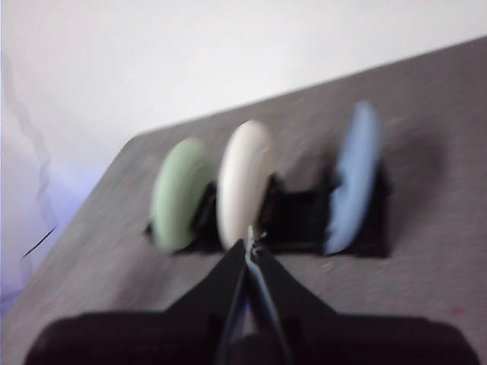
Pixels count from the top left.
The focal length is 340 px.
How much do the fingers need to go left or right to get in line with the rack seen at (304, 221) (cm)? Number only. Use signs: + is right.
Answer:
+9.0
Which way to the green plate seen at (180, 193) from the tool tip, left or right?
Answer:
left
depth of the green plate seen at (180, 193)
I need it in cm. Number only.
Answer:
53.4
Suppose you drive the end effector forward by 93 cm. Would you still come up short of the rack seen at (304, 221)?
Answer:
no
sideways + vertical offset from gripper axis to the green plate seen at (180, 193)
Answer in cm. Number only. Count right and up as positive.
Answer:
(-10.6, -13.8)
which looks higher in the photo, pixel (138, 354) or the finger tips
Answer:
the finger tips
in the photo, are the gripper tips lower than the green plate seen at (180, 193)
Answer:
yes
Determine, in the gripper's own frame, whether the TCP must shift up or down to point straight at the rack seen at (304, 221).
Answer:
down
